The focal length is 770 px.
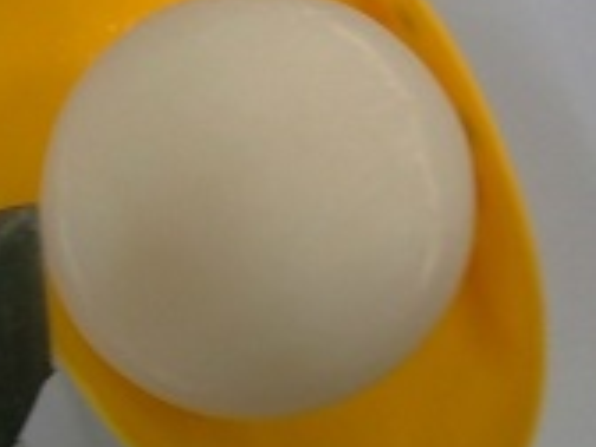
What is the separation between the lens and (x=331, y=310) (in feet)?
0.388

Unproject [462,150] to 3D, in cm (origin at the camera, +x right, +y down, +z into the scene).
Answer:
(2.6, -1.2, 12.3)

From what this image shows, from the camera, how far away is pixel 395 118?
0.394 feet

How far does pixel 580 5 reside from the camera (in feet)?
0.564

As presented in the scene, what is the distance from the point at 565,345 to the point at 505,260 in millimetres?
57

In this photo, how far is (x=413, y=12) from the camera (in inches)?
4.92

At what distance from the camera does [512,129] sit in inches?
6.71

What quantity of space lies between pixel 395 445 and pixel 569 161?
0.079 metres

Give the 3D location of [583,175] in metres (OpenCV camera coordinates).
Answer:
(0.062, -0.011, 0.170)

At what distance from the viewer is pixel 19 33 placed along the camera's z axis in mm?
132

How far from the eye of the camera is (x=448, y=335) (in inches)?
5.11

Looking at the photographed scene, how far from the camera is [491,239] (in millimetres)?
123

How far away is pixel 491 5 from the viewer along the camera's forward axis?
172 mm

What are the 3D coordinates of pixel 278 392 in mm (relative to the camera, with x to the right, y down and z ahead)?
(-3, 26, 118)
